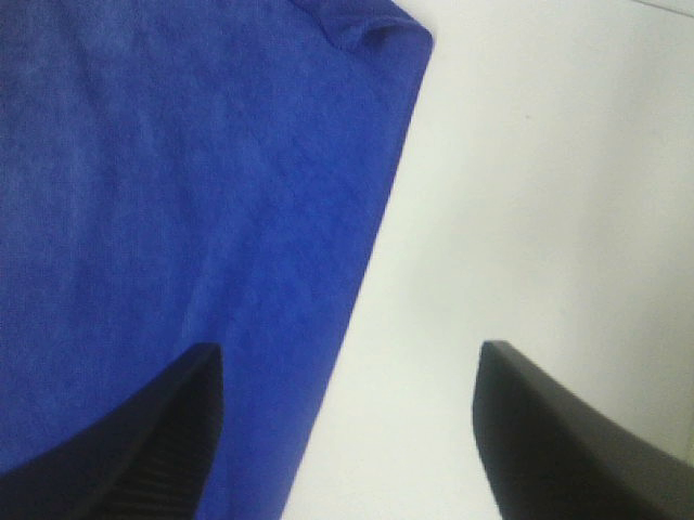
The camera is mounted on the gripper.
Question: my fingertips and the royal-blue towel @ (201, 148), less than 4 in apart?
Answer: Nope.

